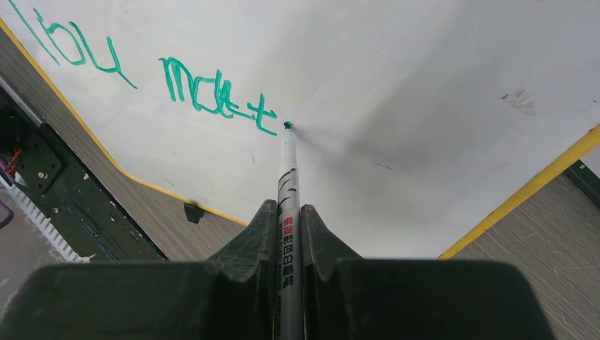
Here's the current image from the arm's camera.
Find the real distance, not the image one, between the spot at pixel column 539, row 114 and the spot at pixel column 584, row 214. Reply in plain English. ~9.6 in
is the camera less than 6 in away from the spot at pixel column 334, row 239
Yes or no? yes
Which is the more distant of the spot at pixel column 539, row 114 and the spot at pixel column 584, row 214? Reply in plain English. That's the spot at pixel column 584, row 214.
the depth at the spot at pixel column 475, row 59? Reply in plain English. The spot at pixel column 475, row 59 sits about 4.4 in away.
Along the viewing direction, how far away is the spot at pixel column 486, row 105? Reply in plain English. Looks like 4.8 in.
What depth would a depth sensor at the camera report for the spot at pixel column 250, row 54? Reply in plain English. I'd say 5.9 in.
I'd like the distance from the camera to the spot at pixel column 153, row 29. Reply in plain English. 6.4 in, roughly.
